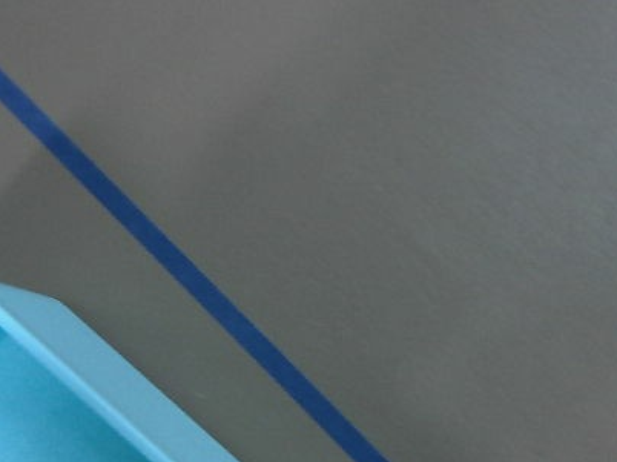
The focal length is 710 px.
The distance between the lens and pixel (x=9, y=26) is 0.301 m.
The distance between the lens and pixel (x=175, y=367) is 0.299 m.
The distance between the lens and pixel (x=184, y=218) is 0.302 m.
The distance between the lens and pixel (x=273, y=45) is 0.310 m.
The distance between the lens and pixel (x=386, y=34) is 0.311 m.
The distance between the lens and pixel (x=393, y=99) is 0.309 m.
